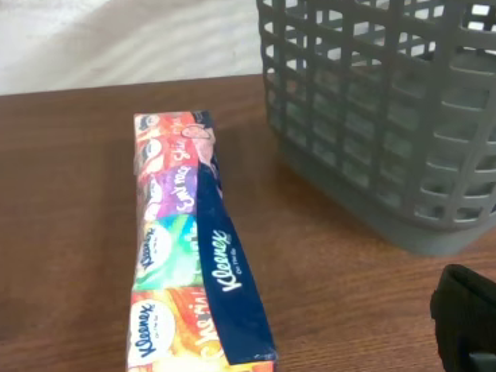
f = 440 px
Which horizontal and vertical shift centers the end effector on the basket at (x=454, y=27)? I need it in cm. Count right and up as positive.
(12.0, 2.5)
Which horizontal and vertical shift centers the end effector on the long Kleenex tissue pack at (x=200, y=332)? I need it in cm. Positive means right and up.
(-1.0, -11.3)
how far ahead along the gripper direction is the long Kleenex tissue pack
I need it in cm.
8.4
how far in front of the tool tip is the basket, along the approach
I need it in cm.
15.4
